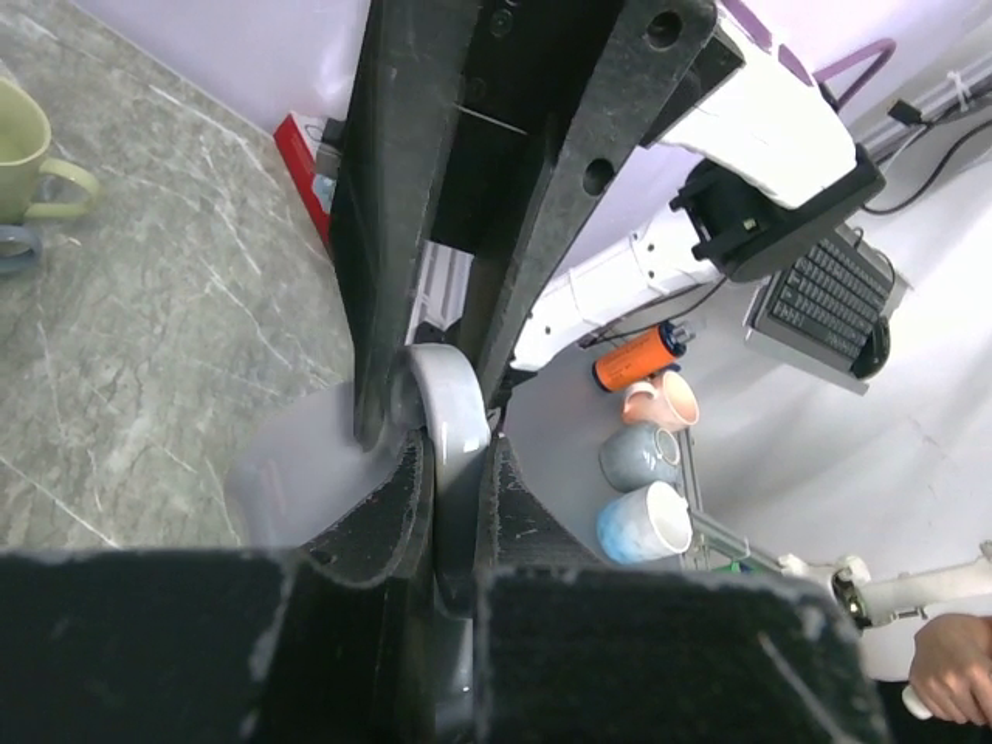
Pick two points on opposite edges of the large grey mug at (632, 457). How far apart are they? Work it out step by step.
Real size: about 10.5 cm
Edges: (599, 463), (677, 449)
Size in pixels = sqrt((677 - 599)^2 + (463 - 449)^2) = 79 px
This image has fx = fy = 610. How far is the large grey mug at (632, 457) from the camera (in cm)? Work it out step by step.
Depth = focal length * real size / size in pixels = 610 * 10.5 / 79 = 81.1 cm
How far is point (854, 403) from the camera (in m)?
1.208
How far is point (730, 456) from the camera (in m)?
1.362
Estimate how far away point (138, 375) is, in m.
0.479
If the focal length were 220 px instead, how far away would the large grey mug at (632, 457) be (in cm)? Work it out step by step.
Depth = focal length * real size / size in pixels = 220 * 10.5 / 79 = 29.2 cm
